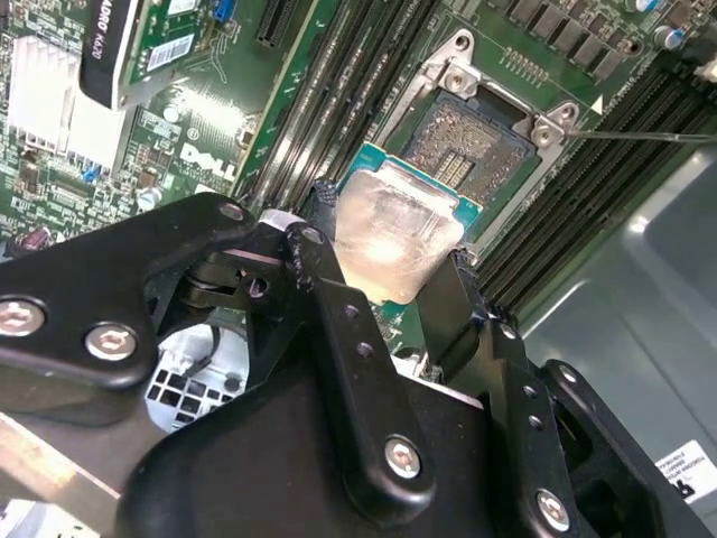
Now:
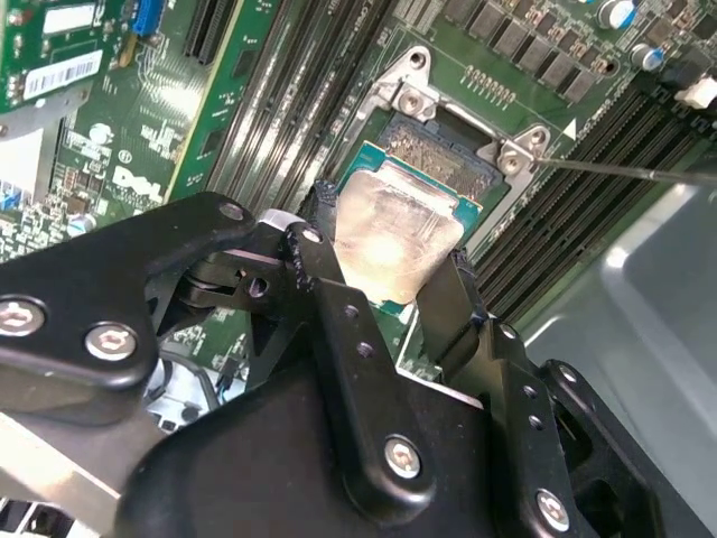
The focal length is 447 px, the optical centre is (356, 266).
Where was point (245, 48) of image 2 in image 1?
[317, 31]
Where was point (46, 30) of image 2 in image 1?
[169, 12]
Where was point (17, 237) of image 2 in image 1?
[88, 211]
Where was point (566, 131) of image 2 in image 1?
[593, 107]
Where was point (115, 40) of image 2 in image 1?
[203, 25]
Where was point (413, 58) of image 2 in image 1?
[458, 41]
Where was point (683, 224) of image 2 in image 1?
[700, 191]
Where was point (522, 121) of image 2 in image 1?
[554, 98]
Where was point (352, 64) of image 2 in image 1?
[404, 47]
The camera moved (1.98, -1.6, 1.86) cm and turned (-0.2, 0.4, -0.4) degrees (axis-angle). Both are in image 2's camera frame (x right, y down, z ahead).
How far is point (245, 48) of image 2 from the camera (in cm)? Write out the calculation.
In image 1: (317, 31)
Lens distortion: small
With the camera's turn undone = (317, 31) rotated by (0.2, -0.4, 0.4) degrees = (315, 29)
Shift in x = 315 - 245 = 70 px
Pixels from centre = 315 - 356 = -41 px
Depth = (focal length * move right - pixels from centre * move ahead) / shift = (447 * 1.98 - (-41) * 1.86) / 70 = (885.06 - (-76.26)) / 70 = 961.32 / 70 = 13.7 cm
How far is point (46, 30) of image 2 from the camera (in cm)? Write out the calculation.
In image 1: (169, 12)
Lens distortion: small
With the camera's turn undone = (169, 12) rotated by (0.2, -0.4, 0.4) degrees = (167, 8)
Shift in x = 167 - 46 = 121 px
Pixels from centre = 167 - 356 = -189 px
Depth = (focal length * move right - pixels from centre * move ahead) / shift = (447 * 1.98 - (-189) * 1.86) / 121 = (885.06 - (-351.54)) / 121 = 1236.6 / 121 = 10.2 cm
